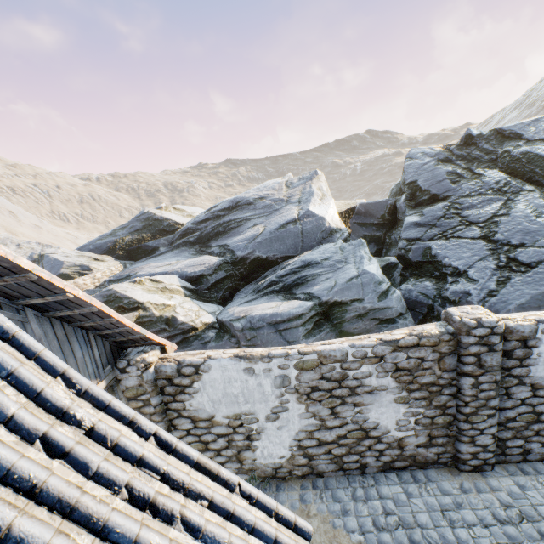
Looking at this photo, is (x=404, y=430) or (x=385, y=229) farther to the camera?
(x=385, y=229)

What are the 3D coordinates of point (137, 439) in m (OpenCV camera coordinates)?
(-0.99, 1.22, 1.99)

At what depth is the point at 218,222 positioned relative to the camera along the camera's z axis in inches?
728

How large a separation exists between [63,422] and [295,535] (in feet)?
6.51

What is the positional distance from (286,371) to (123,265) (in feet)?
63.3

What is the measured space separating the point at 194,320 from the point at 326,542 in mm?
7825

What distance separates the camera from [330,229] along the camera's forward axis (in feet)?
46.2

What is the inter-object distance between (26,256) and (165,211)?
573 inches

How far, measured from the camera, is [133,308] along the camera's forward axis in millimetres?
10406

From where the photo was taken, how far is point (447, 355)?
15.9 feet

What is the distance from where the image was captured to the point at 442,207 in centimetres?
1094

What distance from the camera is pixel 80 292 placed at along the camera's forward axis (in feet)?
11.6

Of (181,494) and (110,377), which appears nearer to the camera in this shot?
(181,494)

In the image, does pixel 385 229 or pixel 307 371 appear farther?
pixel 385 229

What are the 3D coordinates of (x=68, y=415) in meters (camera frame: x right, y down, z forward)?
(-1.34, 0.94, 1.79)

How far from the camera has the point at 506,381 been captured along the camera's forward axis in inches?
194

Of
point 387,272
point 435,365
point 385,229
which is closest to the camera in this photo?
point 435,365

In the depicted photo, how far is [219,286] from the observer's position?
13.5m

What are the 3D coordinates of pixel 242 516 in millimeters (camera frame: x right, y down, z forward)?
(-216, 1800, 2004)

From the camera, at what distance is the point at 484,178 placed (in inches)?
423

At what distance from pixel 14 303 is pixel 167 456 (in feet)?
9.91

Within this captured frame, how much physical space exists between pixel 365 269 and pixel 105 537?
8.94 m

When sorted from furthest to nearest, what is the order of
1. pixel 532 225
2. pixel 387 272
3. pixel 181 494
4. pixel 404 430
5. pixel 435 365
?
1. pixel 387 272
2. pixel 532 225
3. pixel 404 430
4. pixel 435 365
5. pixel 181 494
